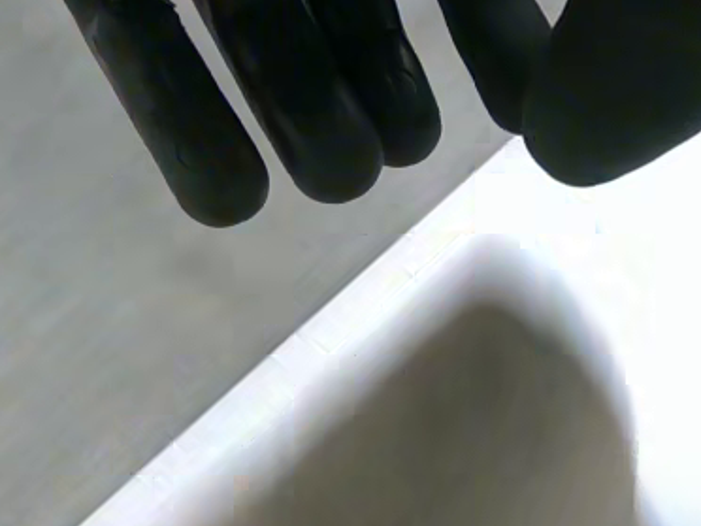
| point column 641, row 374 depth | 0.35 m |
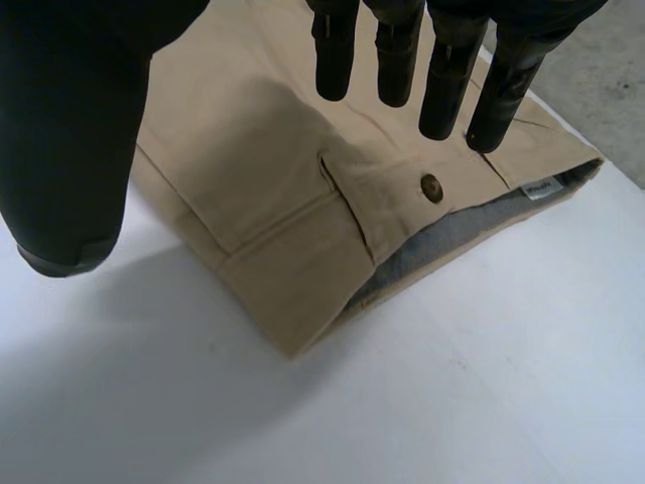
| point column 472, row 462 depth | 0.15 m |
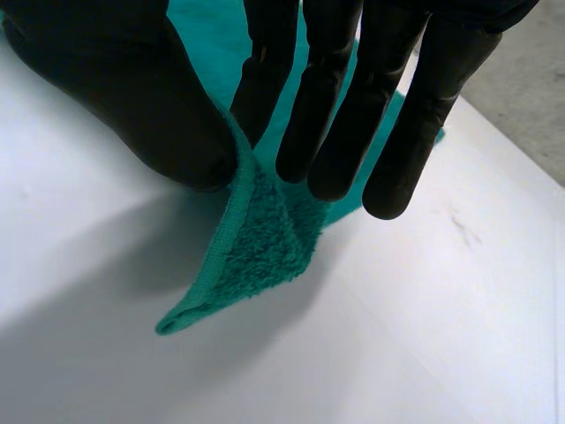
| point column 65, row 138 depth | 0.17 m |
